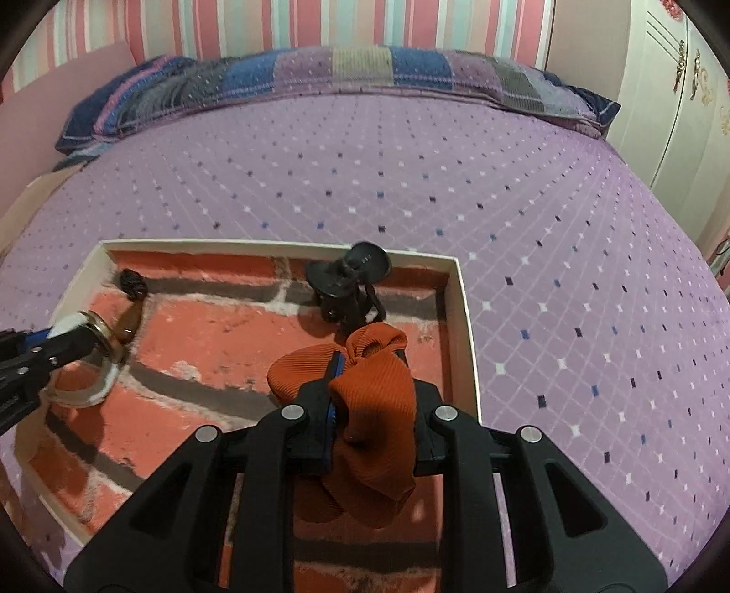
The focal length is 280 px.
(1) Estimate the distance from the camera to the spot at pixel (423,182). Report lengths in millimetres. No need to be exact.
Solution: ~297mm.
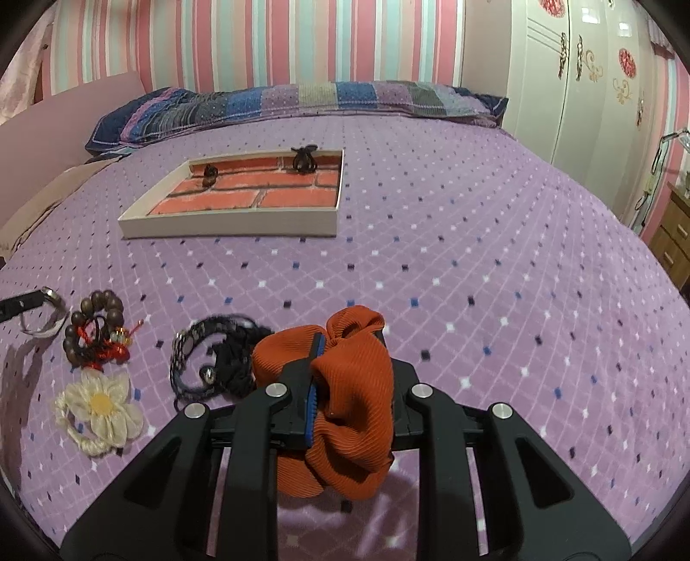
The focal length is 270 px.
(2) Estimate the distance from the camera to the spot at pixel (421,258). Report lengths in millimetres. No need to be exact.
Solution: ~265mm.
